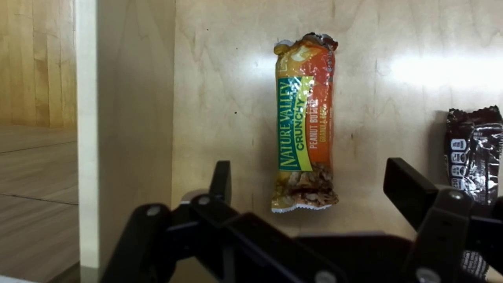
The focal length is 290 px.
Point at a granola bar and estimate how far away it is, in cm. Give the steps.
Pixel: (306, 122)
Opposite edges: (304, 35), (304, 208)
Span in pixels = 208 - 35 = 173 px
True span ≈ 11.9 cm
Depth = focal length · true span / span in pixels = 290 · 11.9 / 173 = 19.9 cm
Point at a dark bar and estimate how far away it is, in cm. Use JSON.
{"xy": [475, 157], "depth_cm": 18.3}
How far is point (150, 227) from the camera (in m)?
0.10
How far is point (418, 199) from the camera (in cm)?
12.7
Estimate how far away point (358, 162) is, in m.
0.22
